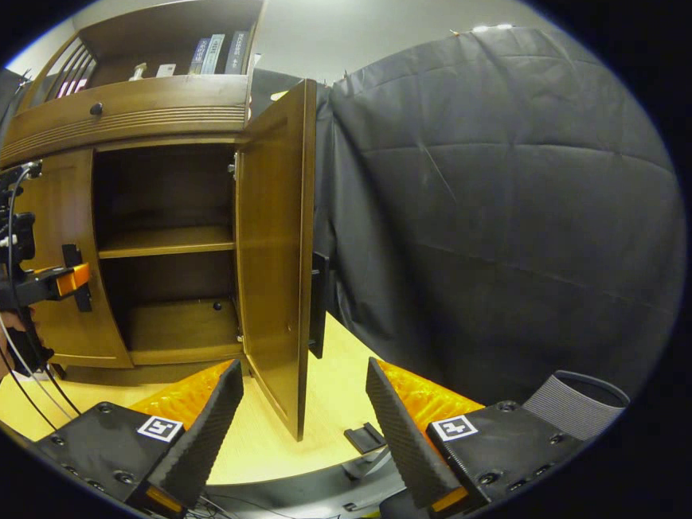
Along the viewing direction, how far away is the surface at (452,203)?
0.776 meters.

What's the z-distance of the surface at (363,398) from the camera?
0.497 meters.

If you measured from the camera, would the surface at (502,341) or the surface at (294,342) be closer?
The surface at (294,342).

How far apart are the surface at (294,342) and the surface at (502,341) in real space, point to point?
0.773 meters.

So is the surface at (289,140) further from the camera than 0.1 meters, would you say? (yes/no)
Yes.

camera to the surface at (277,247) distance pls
0.238 meters.

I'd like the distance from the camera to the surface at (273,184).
0.229 meters.

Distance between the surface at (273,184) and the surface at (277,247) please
0.071 meters.

